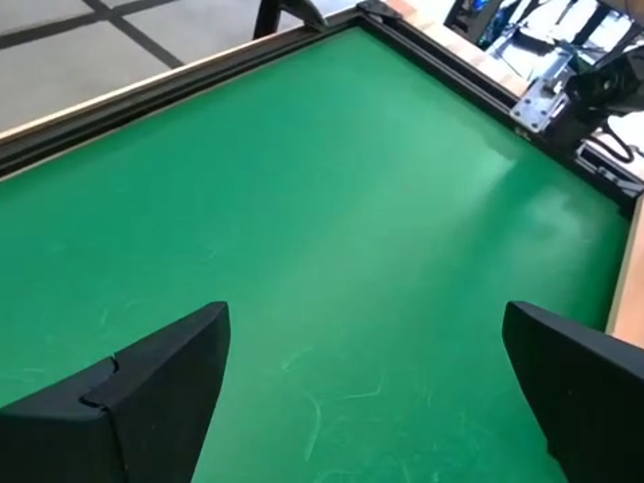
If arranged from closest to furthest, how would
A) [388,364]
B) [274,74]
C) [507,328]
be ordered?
[507,328] < [388,364] < [274,74]

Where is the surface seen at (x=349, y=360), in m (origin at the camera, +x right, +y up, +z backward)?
(0.023, -0.098, -0.358)

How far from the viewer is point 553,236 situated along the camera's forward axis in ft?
1.759

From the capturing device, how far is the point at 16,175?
36.4 centimetres

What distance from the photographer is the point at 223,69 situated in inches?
19.98

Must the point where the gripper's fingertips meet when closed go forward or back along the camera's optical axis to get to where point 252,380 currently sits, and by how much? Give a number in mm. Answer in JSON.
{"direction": "forward", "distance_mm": 215}

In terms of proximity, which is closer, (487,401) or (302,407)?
(302,407)

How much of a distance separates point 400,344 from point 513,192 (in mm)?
300

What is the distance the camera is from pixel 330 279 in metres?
0.400

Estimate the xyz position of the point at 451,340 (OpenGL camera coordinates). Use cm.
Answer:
(12.0, -9.1, -39.9)

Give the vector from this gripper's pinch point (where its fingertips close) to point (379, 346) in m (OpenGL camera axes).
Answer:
(0.038, -0.070, -0.265)

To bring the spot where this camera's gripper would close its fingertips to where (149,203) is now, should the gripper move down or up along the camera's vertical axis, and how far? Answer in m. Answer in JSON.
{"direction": "up", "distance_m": 0.055}

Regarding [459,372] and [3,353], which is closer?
[3,353]

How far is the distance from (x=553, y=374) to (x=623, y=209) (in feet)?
2.192

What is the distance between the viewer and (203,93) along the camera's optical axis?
1.630 ft

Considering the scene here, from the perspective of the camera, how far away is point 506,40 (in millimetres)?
2519

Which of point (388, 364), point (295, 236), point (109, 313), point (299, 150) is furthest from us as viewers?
point (299, 150)

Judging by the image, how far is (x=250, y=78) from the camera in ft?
1.766

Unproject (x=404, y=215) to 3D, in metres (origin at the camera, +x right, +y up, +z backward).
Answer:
(0.091, 0.029, -0.478)

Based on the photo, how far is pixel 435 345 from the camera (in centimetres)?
39.2

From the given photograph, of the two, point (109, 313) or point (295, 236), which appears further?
point (295, 236)

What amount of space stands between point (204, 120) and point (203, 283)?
202 mm

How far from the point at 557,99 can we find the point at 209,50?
151.9 centimetres

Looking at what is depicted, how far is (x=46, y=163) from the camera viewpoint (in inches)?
14.92

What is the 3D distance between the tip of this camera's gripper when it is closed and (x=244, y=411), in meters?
0.233

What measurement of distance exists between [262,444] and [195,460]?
0.233m

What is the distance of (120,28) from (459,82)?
5.108 feet
